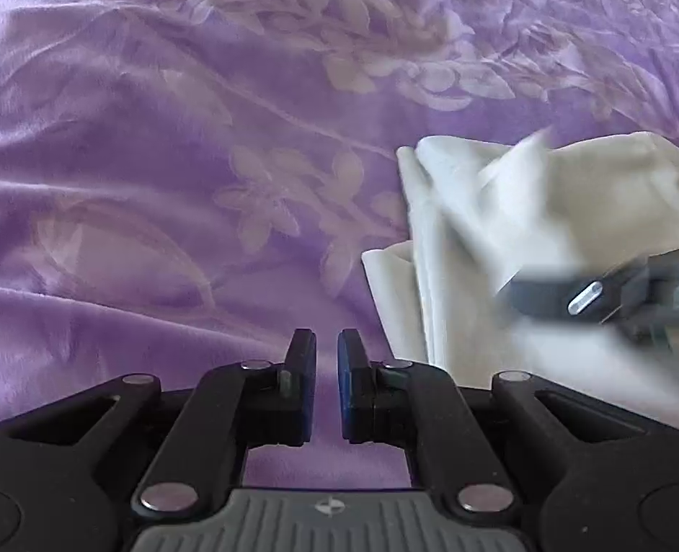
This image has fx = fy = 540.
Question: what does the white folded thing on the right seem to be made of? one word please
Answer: fabric

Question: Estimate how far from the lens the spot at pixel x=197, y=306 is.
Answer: Approx. 20.8 cm

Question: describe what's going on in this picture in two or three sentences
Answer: a black gripper with open jaws is at the bottom of the view, over a purple sheet with a pale floral pattern. on the right there's a bunched and folded white cloth. another dark gripper-like tool, blurred as if moving, reaches in from the right and seems to be pulling up part of the cloth.

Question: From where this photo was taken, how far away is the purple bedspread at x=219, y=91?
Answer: Approx. 27.1 cm

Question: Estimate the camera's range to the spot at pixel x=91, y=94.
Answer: Approx. 23.1 cm

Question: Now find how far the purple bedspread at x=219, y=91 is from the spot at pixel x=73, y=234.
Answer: Approx. 11.9 cm

